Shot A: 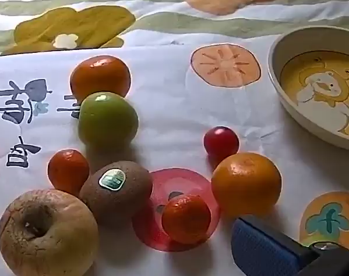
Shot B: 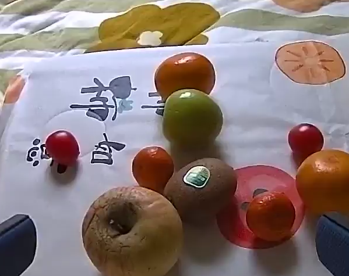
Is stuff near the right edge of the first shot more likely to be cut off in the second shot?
yes

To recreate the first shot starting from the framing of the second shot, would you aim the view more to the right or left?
right

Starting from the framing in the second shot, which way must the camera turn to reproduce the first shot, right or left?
right

